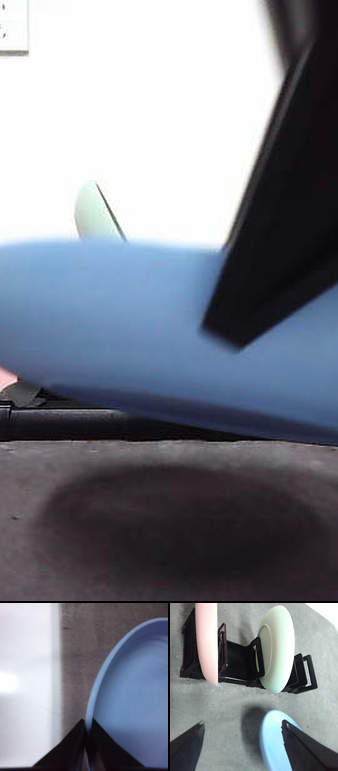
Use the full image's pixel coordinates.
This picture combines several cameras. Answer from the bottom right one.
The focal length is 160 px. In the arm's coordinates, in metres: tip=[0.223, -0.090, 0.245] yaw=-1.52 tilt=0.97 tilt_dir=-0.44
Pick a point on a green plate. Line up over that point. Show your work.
Green plate: at (277, 646)
Going straight down, the gripper lands at: (173, 749)
Gap right in the picture ≈ 0.119 m
Gap up in the picture ≈ 0.175 m
Picture right, in the arm's axes = (cos(yaw), sin(yaw)) = (cos(-1.52), sin(-1.52)) = (0.051, -0.999)
Picture up, in the arm's axes = (-sin(yaw), cos(yaw)) = (0.999, 0.051)
Move = gap right × picture right + gap up × picture up = 0.119 × (0.051, -0.999) + 0.175 × (0.999, 0.051) = (0.181, -0.110) m
Target = tip + move = (0.223, -0.090) + (0.181, -0.110) = (0.404, -0.200) m
Length of the move = √(0.181² + (-0.110)²) = 0.212 m
Already lined up (within 0.02 m)? 0.212 ≥ 0.02, so no
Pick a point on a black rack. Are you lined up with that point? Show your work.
Black rack: at (240, 662)
Going straight down, the gripper lands at: (173, 749)
Gap right in the picture ≈ 0.130 m
Gap up in the picture ≈ 0.227 m
Picture right, in the arm's axes = (cos(yaw), sin(yaw)) = (cos(-1.52), sin(-1.52)) = (0.051, -0.999)
Picture up, in the arm's axes = (-sin(yaw), cos(yaw)) = (0.999, 0.051)
Move = gap right × picture right + gap up × picture up = 0.130 × (0.051, -0.999) + 0.227 × (0.999, 0.051) = (0.233, -0.118) m
Target = tip + move = (0.223, -0.090) + (0.233, -0.118) = (0.456, -0.208) m
Length of the move = √(0.233² + (-0.118)²) = 0.261 m
Lined up (within 0.02 m)? 0.261 ≥ 0.02, so no
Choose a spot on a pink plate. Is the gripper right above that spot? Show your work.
Pink plate: at (207, 641)
Going straight down, the gripper lands at: (173, 749)
Gap right in the picture ≈ -0.016 m (as if seen from straight overhead; perspective puts the point's pixel right of the landing spot)
Gap up in the picture ≈ 0.124 m
Picture right, in the arm's axes = (cos(yaw), sin(yaw)) = (cos(-1.52), sin(-1.52)) = (0.051, -0.999)
Picture up, in the arm's axes = (-sin(yaw), cos(yaw)) = (0.999, 0.051)
Move = gap right × picture right + gap up × picture up = -0.016 × (0.051, -0.999) + 0.124 × (0.999, 0.051) = (0.123, 0.022) m
Target = tip + move = (0.223, -0.090) + (0.123, 0.022) = (0.346, -0.068) m
Length of the move = √(0.123² + 0.022²) = 0.125 m
Lined up (within 0.02 m)? 0.125 ≥ 0.02, so no
